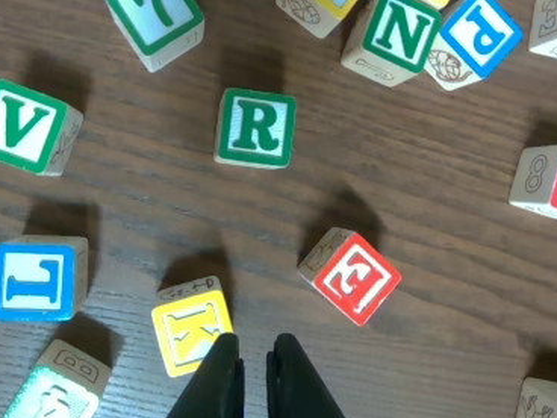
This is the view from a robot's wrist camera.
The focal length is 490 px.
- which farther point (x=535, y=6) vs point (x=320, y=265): point (x=535, y=6)
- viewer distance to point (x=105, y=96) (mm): 218
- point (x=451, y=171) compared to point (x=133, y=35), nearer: point (x=133, y=35)
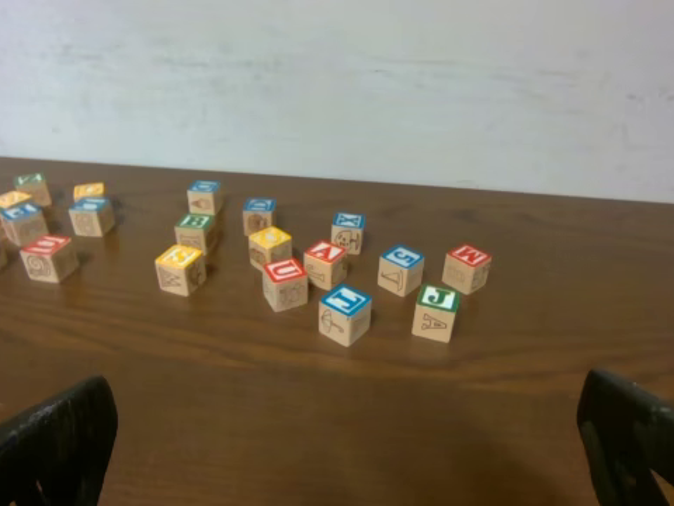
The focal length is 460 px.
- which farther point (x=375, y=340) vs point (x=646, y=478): point (x=375, y=340)
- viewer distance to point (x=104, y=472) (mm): 86
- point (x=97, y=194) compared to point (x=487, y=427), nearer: point (x=487, y=427)
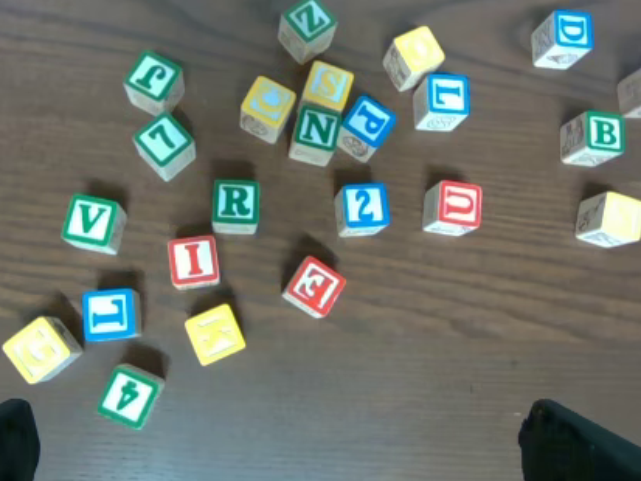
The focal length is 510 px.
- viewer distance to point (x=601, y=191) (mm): 413
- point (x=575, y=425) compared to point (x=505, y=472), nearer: point (x=575, y=425)
